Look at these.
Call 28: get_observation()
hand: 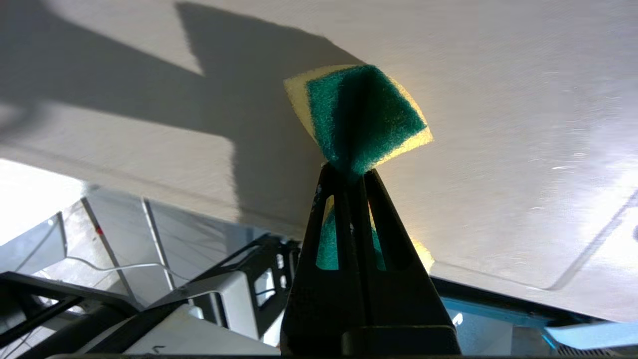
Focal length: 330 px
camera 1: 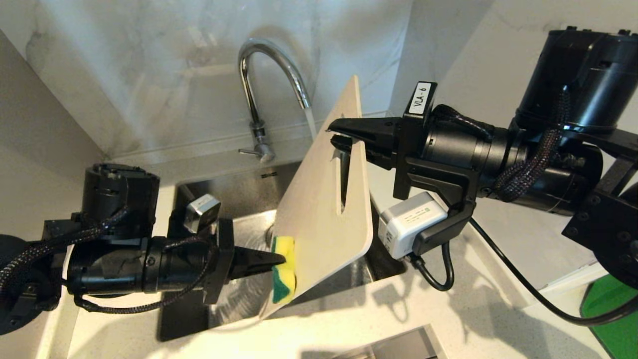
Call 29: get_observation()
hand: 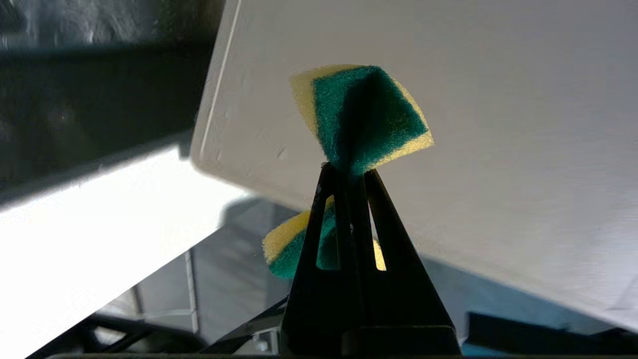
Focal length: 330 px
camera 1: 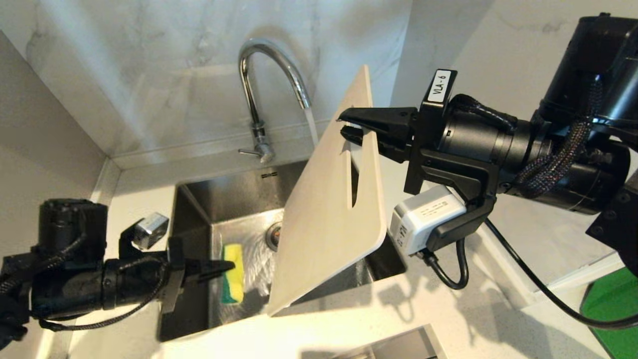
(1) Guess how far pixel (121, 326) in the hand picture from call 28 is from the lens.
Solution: Pixel (121, 326) in the hand picture from call 28 sits about 36.9 centimeters away.
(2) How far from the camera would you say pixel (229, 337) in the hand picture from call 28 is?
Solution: Its depth is about 35.6 centimeters.
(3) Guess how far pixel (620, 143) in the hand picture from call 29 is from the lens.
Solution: 18.3 centimeters, roughly.
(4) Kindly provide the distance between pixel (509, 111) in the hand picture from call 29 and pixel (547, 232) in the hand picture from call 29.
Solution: My estimate is 8.0 centimeters.
